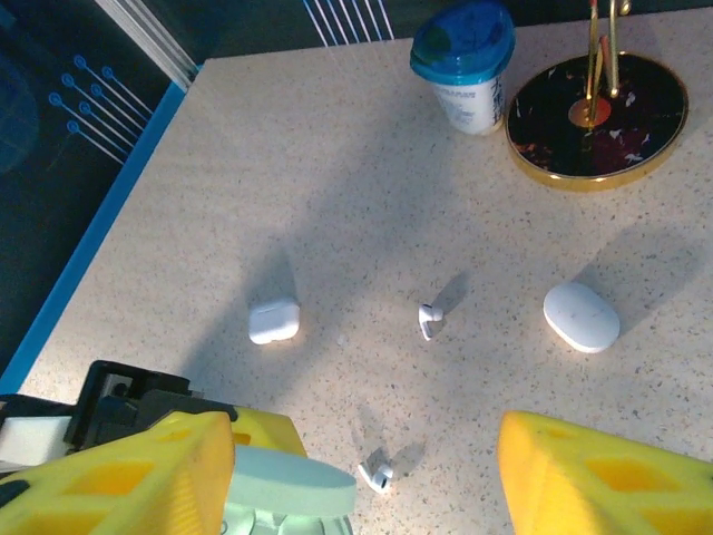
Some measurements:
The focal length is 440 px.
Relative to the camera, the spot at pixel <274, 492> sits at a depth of 120mm.
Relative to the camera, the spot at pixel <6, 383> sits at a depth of 641mm.
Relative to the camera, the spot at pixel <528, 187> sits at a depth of 427mm.
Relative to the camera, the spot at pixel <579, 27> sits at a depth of 482mm.
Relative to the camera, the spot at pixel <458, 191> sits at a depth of 457mm.
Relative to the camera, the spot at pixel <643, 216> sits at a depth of 373mm.
